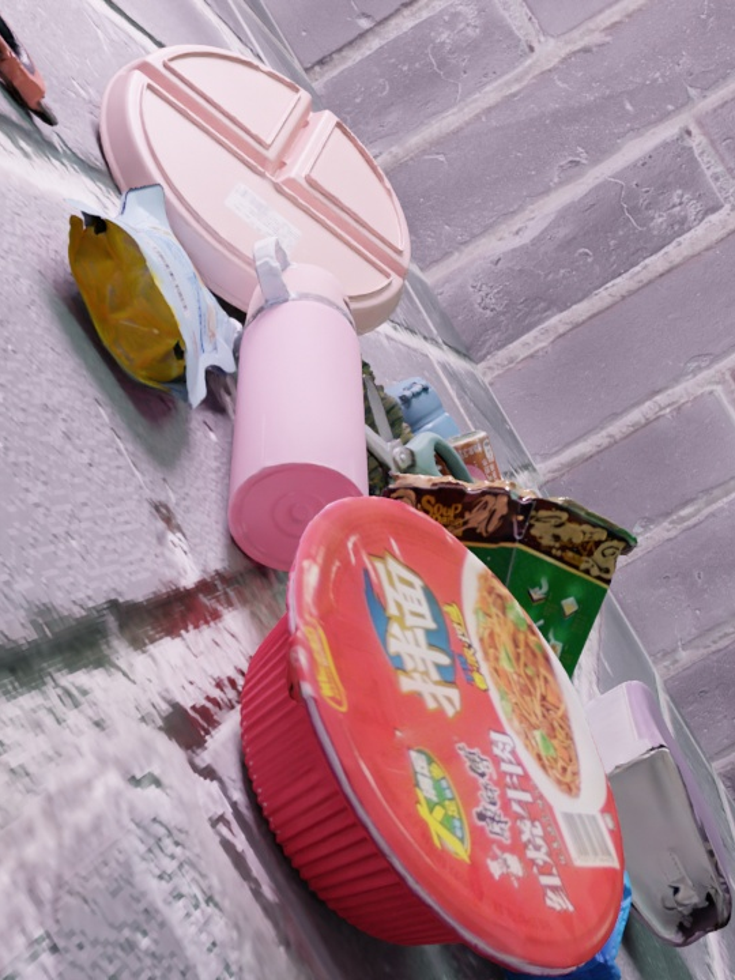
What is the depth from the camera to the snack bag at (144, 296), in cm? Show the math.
Edge pixels: (72, 200), (195, 407)
Real span across the line of sight: about 12.1 cm
Span in the image = sqrt((195 - 72)^2 + (407 - 200)^2) = 241 px
Focal length: about 1250 px
Distance from the camera = focal length * real span / span in the image = 1250 * 12.1 / 241 = 62.8 cm
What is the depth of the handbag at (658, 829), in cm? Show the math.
Edge pixels: (629, 681), (693, 943)
Real span across the line of sight: about 20.7 cm
Span in the image = sqrt((693 - 629)^2 + (943 - 681)^2) = 270 px
Distance from the camera = focal length * real span / span in the image = 1250 * 20.7 / 270 = 95.8 cm
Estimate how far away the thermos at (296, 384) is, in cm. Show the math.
Edge pixels: (282, 245), (265, 567)
Real span across the line of sight: about 16.4 cm
Span in the image = sqrt((282 - 265)^2 + (567 - 245)^2) = 322 px
Distance from the camera = focal length * real span / span in the image = 1250 * 16.4 / 322 = 63.7 cm
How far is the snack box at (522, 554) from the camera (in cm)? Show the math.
Edge pixels: (393, 477), (580, 658)
Real span across the line of sight: about 14.5 cm
Span in the image = sqrt((580 - 393)^2 + (658 - 477)^2) = 260 px
Distance from the camera = focal length * real span / span in the image = 1250 * 14.5 / 260 = 69.7 cm
